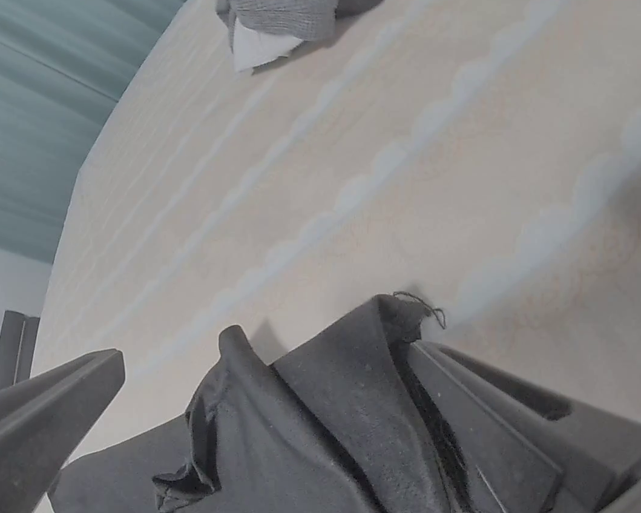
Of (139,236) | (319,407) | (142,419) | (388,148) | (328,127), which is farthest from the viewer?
(139,236)

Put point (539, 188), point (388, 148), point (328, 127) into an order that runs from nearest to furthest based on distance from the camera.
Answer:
point (539, 188)
point (388, 148)
point (328, 127)

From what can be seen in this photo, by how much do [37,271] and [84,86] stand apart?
68.03 inches

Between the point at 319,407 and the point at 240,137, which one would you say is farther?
the point at 240,137

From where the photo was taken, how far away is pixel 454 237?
0.432 feet

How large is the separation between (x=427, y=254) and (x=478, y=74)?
0.093 metres

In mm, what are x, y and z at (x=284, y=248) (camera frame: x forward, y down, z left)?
(191, -4, 21)

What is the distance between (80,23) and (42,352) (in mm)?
1329

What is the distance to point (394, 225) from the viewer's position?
15.0 centimetres

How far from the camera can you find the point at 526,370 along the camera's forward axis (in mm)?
104

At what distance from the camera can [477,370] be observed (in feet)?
0.259

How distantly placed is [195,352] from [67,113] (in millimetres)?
1694

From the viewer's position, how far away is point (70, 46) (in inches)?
35.79

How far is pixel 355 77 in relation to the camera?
0.187m

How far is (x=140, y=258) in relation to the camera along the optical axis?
0.330 meters

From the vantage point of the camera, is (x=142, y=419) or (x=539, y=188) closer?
(x=539, y=188)

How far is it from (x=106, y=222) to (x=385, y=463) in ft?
1.899

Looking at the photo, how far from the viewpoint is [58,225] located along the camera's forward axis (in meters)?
1.737

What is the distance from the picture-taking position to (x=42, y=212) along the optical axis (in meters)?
1.597

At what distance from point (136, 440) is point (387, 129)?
0.311 m

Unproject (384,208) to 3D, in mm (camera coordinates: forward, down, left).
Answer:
(156, -23, -32)

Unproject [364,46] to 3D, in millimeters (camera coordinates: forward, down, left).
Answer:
(188, -142, -36)

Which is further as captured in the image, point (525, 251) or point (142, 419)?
point (142, 419)
